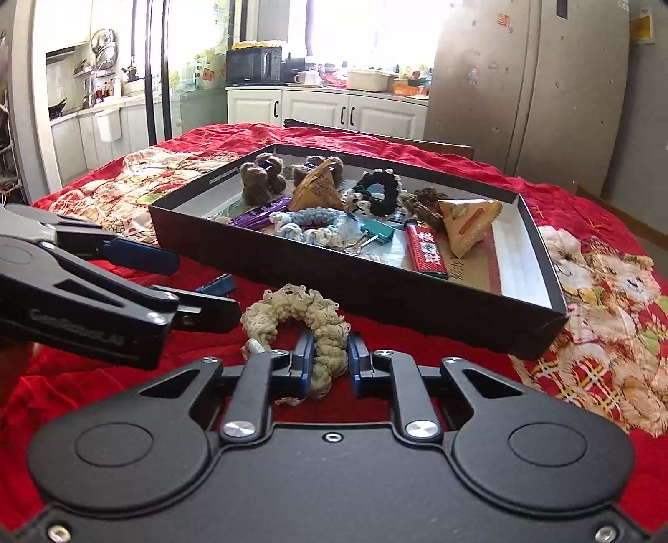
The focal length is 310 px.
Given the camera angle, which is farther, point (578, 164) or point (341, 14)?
point (341, 14)

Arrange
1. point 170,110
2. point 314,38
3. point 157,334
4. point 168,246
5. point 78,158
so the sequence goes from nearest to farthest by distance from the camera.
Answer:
1. point 157,334
2. point 168,246
3. point 170,110
4. point 314,38
5. point 78,158

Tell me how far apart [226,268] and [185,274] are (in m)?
0.04

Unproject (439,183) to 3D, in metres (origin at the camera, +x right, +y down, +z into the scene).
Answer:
(0.125, -0.093, 0.340)

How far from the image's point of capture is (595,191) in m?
1.02

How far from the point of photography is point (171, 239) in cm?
23.5

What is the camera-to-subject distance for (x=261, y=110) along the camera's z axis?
184.1 centimetres

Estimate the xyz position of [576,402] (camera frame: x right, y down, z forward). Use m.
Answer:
(0.151, 0.086, 0.133)

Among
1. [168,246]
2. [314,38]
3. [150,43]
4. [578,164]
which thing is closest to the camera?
[168,246]

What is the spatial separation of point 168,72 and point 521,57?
1.86 meters

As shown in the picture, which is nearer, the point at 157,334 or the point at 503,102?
the point at 157,334

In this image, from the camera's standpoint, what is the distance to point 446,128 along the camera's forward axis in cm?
120.3

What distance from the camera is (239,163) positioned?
0.33 m

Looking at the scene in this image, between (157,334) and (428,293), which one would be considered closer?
(157,334)

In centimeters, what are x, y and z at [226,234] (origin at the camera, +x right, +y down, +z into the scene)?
(-7.3, -2.0, 20.5)

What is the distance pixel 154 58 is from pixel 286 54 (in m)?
0.83

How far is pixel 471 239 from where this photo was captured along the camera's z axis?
0.24 meters

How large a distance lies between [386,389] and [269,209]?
22.1cm

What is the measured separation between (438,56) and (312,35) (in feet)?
4.31

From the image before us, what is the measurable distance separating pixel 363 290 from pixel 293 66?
206.9 centimetres

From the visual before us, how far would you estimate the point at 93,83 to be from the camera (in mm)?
2366

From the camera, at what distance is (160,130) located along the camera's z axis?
162.1 centimetres

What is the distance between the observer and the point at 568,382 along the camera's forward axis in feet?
0.49
